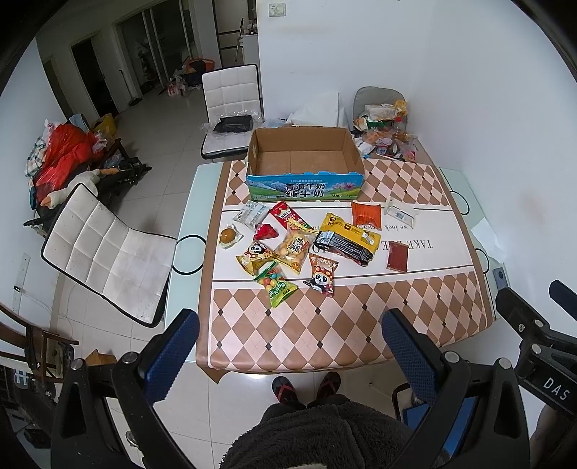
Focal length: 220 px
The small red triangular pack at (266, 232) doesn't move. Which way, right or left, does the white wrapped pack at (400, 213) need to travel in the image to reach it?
Left.
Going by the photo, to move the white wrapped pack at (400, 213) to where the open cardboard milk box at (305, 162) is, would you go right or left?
Left.
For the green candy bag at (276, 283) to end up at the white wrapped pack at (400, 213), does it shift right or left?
Right.
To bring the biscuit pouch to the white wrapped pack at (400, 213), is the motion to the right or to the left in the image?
Right.
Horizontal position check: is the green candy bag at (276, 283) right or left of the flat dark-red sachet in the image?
Left.
